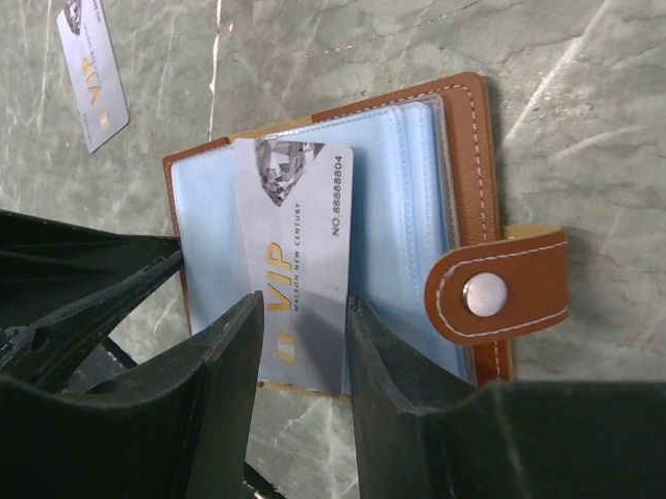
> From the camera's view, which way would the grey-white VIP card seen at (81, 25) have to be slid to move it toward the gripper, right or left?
Right.
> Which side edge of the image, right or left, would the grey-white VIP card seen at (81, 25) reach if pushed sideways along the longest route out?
Right.
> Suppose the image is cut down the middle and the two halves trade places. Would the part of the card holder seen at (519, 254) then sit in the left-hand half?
Yes.
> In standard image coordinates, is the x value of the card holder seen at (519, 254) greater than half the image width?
Yes.
